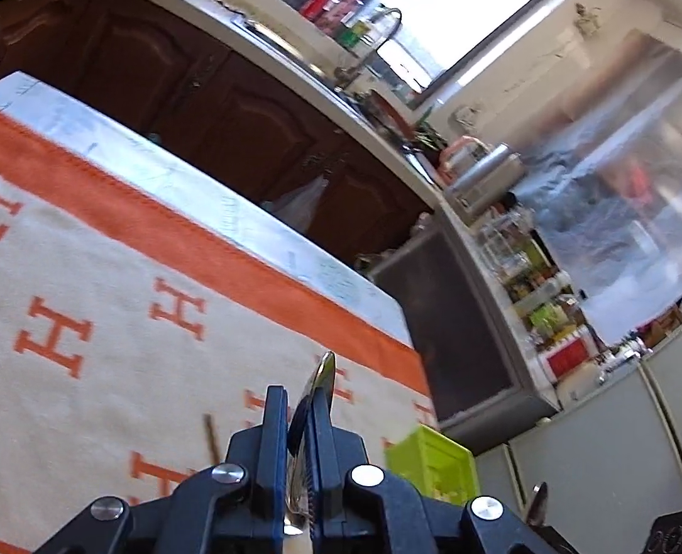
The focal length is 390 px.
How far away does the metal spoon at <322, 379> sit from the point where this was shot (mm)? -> Roughly 118 millimetres from the viewpoint.
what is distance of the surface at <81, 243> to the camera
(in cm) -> It's 24.4 centimetres away.
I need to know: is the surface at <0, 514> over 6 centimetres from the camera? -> Yes
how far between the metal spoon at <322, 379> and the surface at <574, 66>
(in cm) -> Straight line: 183.4 centimetres.
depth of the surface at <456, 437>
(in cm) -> I'd estimate 79.6 centimetres.
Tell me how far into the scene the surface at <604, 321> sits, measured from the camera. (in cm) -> About 86.9 centimetres from the camera.
